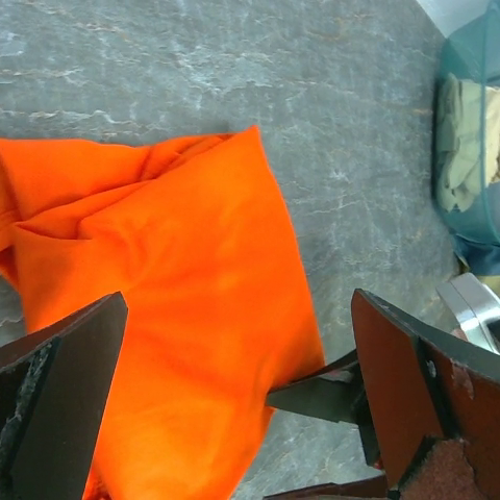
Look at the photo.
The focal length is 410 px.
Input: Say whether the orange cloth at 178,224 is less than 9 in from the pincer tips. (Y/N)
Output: Y.
